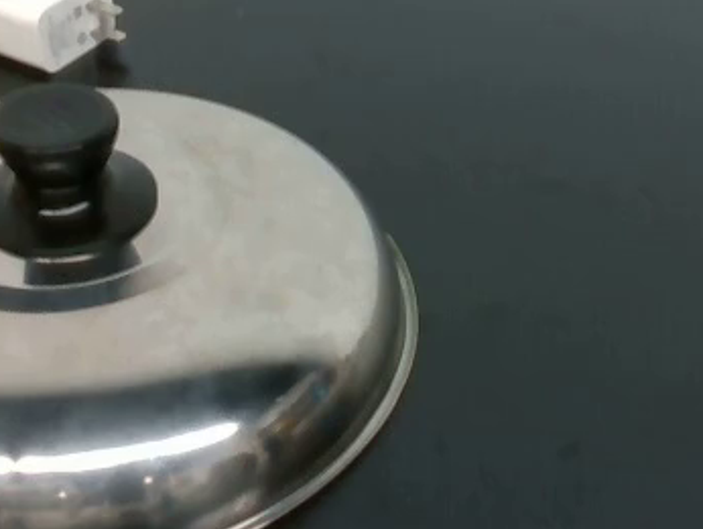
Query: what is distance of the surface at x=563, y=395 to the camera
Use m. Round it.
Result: 0.39 metres
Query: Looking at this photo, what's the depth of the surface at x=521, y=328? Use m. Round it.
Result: 0.41 metres
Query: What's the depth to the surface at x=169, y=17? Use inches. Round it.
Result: 22 inches
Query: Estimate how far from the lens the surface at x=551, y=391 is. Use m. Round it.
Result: 0.39 metres
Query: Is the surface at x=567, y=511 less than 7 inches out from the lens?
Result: no
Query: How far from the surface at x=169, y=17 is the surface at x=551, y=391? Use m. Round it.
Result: 0.28 metres
